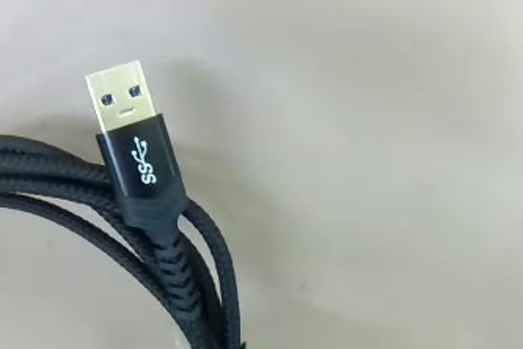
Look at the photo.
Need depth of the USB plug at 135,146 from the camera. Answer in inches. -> The camera is 4.4 in from the USB plug at 135,146.
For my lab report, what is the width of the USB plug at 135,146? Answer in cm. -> That'd be about 1.3 cm.
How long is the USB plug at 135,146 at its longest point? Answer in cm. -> Approximately 3.8 cm.
